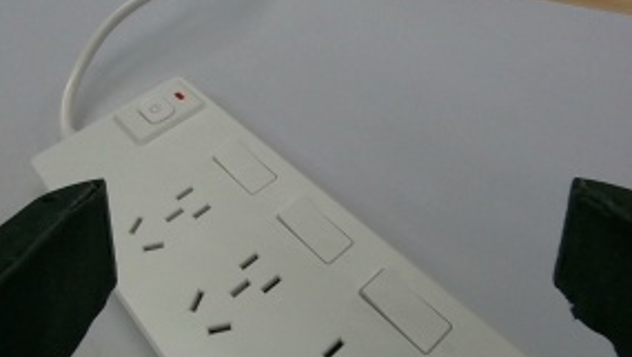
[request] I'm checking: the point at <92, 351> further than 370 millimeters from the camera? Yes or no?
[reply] no
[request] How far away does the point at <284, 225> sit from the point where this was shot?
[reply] roughly 18.5 centimeters
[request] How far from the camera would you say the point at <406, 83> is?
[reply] roughly 27.0 centimeters
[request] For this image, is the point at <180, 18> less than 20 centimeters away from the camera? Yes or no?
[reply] no
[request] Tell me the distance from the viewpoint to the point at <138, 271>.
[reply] roughly 17.6 centimeters
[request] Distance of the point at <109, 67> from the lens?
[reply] roughly 29.3 centimeters
